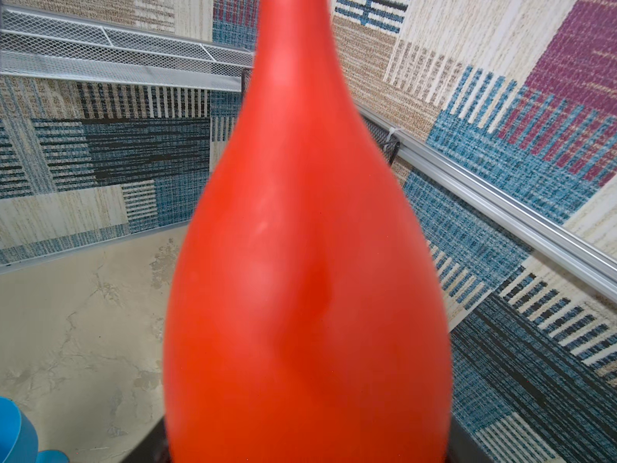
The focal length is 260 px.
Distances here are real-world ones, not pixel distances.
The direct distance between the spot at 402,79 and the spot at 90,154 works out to 623 mm.
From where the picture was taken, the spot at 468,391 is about 499 mm away.
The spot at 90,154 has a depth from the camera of 533 mm.
